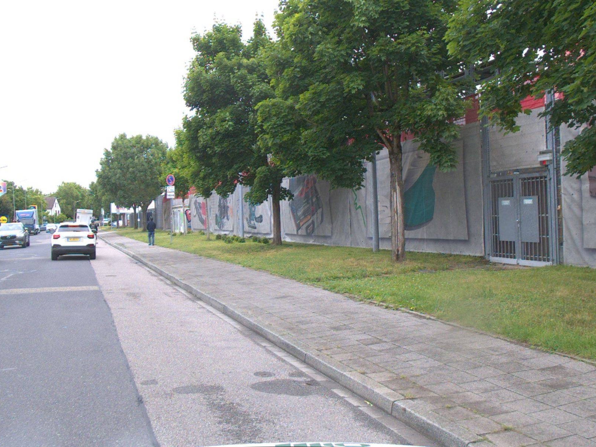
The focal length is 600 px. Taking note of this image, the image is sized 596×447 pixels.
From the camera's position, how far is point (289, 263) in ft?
55.7

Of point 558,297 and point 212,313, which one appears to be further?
point 212,313

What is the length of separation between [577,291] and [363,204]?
1303cm

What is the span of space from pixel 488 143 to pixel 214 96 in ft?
36.2

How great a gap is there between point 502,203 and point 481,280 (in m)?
4.33

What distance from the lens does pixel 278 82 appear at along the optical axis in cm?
1656

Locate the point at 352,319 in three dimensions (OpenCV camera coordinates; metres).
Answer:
(0.79, 1.32, 8.64)

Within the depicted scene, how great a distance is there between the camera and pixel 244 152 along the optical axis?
24651mm

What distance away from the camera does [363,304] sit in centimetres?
998

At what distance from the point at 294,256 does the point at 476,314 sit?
11745 millimetres

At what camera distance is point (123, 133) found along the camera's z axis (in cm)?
6606

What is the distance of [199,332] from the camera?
865 centimetres

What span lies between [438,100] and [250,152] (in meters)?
14.3

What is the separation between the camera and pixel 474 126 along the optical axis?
15.7 metres

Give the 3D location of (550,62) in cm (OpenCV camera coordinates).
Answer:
(331, -202, 791)

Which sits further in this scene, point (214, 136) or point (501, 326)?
point (214, 136)

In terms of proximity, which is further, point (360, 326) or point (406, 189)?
point (406, 189)

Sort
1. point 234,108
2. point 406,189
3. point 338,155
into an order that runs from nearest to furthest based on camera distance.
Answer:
point 338,155, point 406,189, point 234,108

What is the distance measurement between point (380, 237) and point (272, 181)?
174 inches

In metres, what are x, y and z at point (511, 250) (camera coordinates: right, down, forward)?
(5.16, 0.63, 14.60)

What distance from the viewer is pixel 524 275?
11137 millimetres

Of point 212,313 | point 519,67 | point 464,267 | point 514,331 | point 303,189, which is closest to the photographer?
point 514,331

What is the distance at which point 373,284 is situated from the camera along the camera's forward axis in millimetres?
11194
